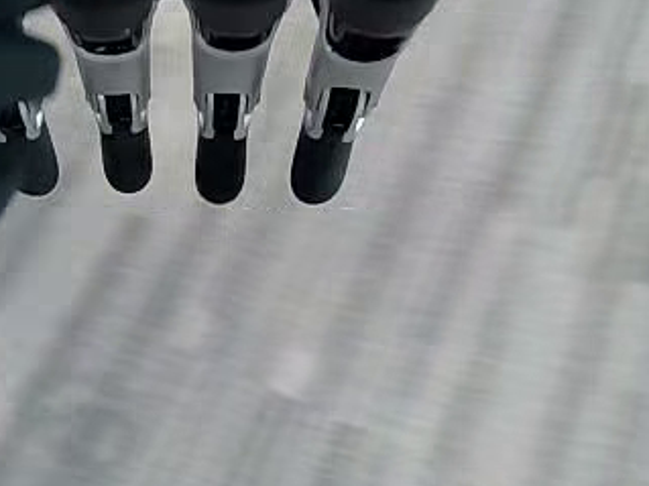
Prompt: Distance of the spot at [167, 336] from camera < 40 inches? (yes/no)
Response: yes

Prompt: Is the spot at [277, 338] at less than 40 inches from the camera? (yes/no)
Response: yes

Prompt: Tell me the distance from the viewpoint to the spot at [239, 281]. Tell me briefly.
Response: 25.0 inches, roughly.

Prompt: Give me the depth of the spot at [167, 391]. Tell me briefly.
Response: Around 22.9 inches.

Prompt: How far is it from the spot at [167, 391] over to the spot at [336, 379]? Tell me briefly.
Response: Close to 6.2 inches.

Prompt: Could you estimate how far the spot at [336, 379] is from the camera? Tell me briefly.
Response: Looks like 23.7 inches.

